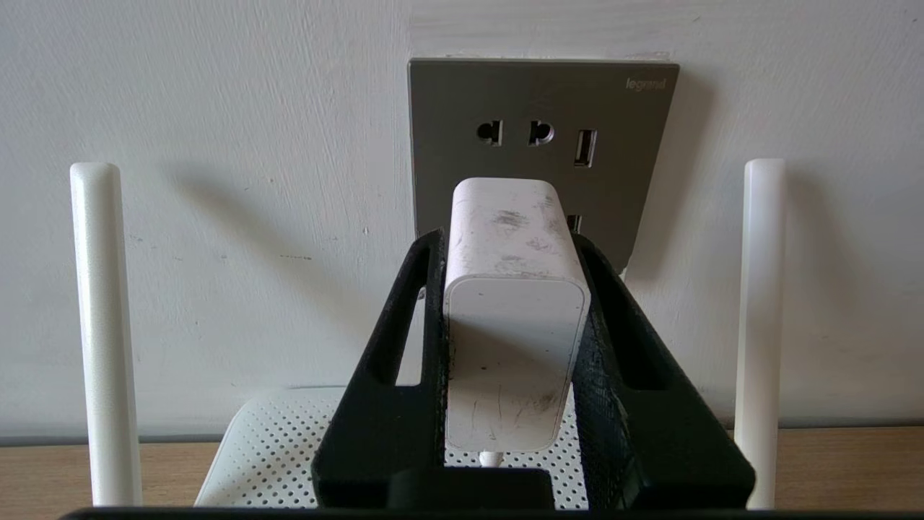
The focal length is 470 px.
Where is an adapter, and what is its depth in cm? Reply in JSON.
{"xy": [515, 317], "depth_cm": 9.7}
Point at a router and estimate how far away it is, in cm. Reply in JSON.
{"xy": [274, 441], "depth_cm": 20.5}
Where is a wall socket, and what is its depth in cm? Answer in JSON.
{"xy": [613, 108], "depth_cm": 15.9}
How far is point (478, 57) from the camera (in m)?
0.16
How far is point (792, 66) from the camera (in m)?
0.17
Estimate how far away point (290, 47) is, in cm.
15.4
